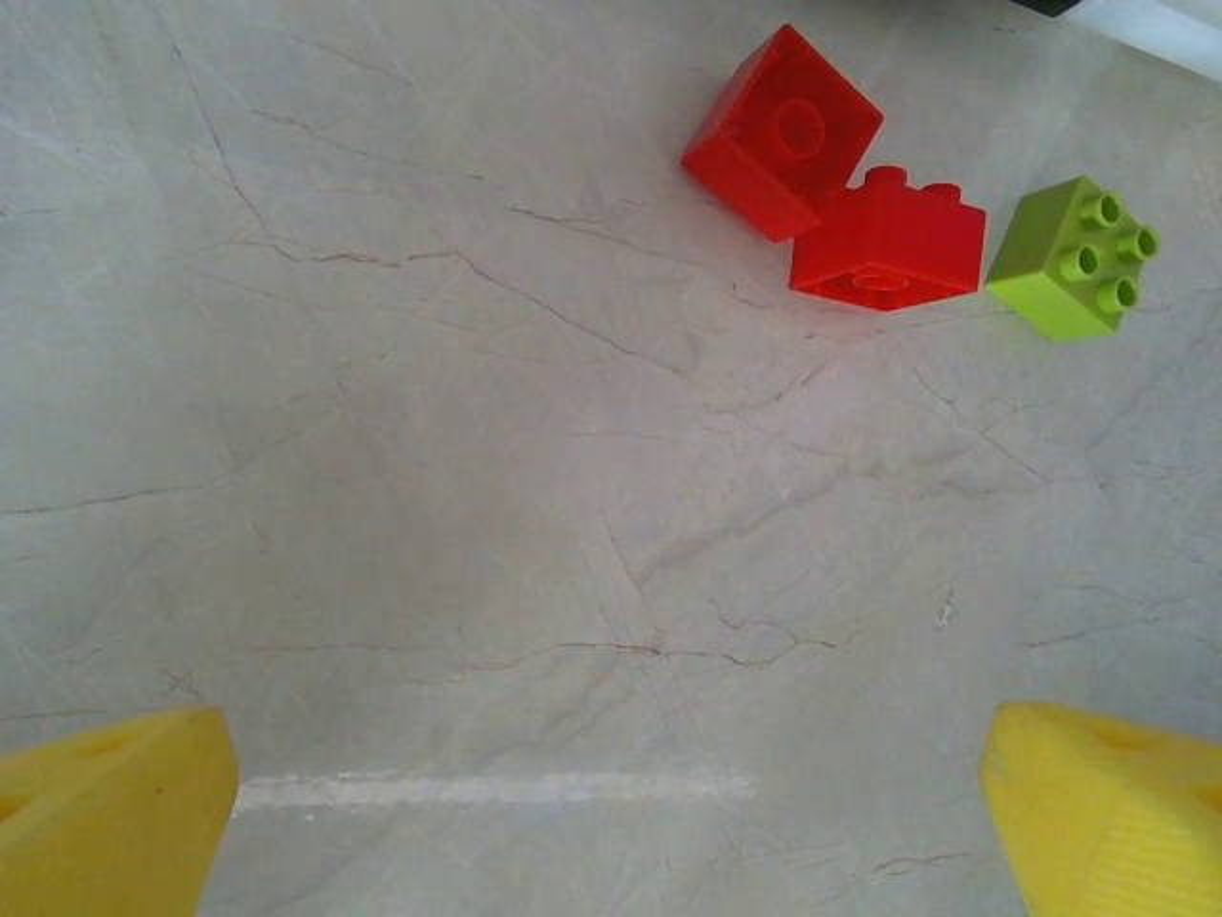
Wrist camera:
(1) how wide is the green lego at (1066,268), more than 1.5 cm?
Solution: yes
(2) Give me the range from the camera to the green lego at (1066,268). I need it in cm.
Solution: 19
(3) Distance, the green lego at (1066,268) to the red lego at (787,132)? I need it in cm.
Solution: 9
